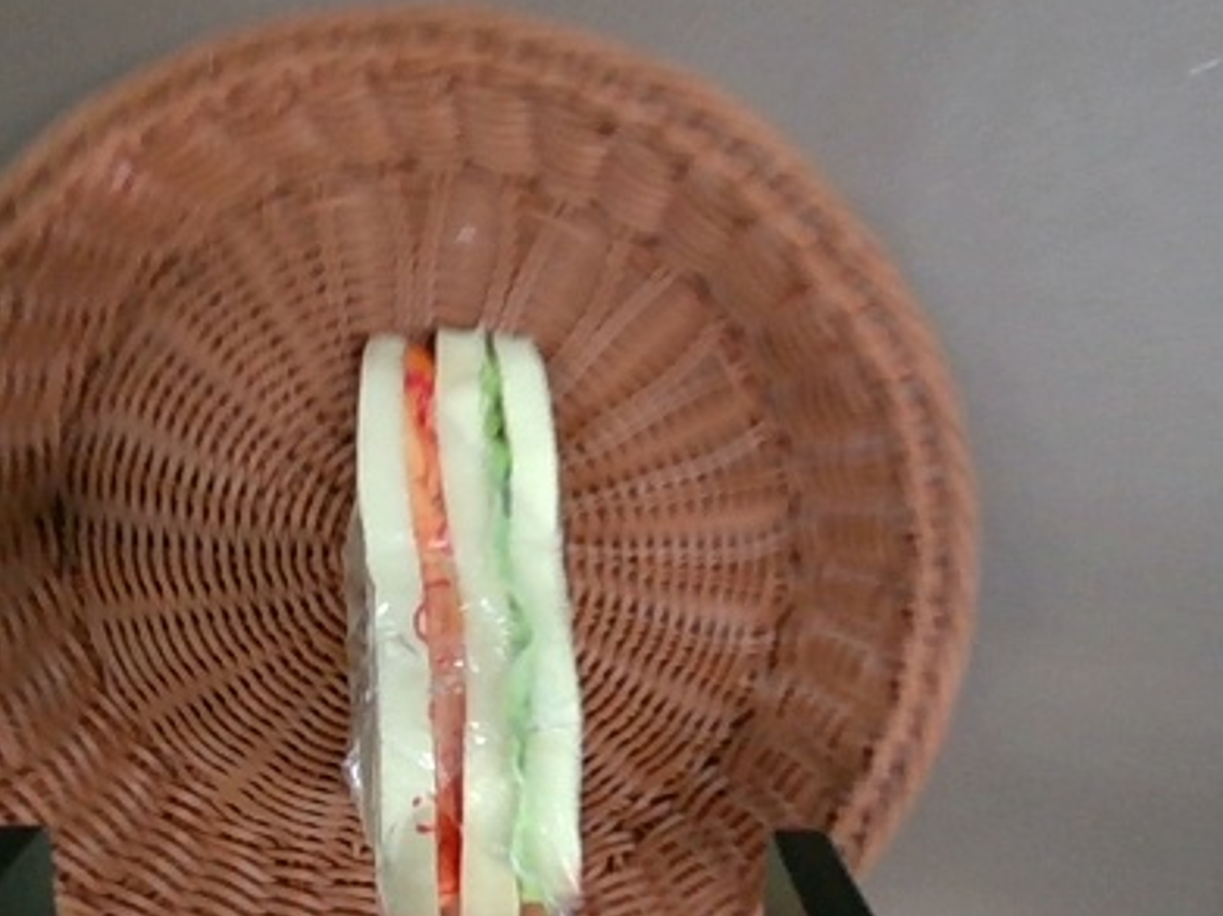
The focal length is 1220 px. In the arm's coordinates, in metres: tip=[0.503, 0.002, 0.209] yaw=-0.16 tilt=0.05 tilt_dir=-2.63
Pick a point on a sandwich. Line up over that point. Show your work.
Sandwich: at (467, 636)
Where the gripper would land: (474, 580)
Error right in the image ≈ -0.001 m
Error up in the image ≈ -0.011 m
Image right, in the arm's axes = (cos(yaw), sin(yaw)) = (cos(-0.16), sin(-0.16)) = (0.987, -0.159)
Image up, in the arm's axes = (-sin(yaw), cos(yaw)) = (0.159, 0.987)
Move = error right × image right + error up × image up = -0.001 × (0.987, -0.159) + (-0.011) × (0.159, 0.987) = (-0.003, -0.011) m
New position = tip + move = (0.503, 0.002) + (-0.003, -0.011) = (0.500, -0.009) m
Length of the move = √((-0.003)² + (-0.011)²) = 0.011 m
Lined up to begin with (within 0.02 m)? 0.011 < 0.02, so yes
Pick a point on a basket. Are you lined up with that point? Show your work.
Basket: at (98, 511)
Where the gripper would land: (474, 580)
Error right in the image ≈ -0.118 m
Error up in the image ≈ -0.002 m
Image right, in the arm's axes = (cos(yaw), sin(yaw)) = (cos(-0.16), sin(-0.16)) = (0.987, -0.159)
Image up, in the arm's axes = (-sin(yaw), cos(yaw)) = (0.159, 0.987)
Move = error right × image right + error up × image up = -0.118 × (0.987, -0.159) + (-0.002) × (0.159, 0.987) = (-0.117, 0.017) m
New position = tip + move = (0.503, 0.002) + (-0.117, 0.017) = (0.386, 0.019) m
Length of the move = √((-0.117)² + 0.017²) = 0.118 m
Lined up (within 0.02 m)? 0.118 ≥ 0.02, so no
